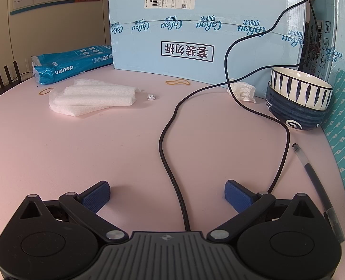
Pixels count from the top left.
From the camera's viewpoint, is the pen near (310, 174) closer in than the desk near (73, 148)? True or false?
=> True.
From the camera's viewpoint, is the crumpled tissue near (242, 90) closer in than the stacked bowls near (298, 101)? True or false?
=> False.
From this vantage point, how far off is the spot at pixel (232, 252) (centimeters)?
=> 4.9 centimeters.
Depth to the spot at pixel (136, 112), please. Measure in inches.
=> 9.9 inches.
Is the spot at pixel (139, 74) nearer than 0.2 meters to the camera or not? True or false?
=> False.
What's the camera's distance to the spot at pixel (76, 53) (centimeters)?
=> 48.0 centimeters.
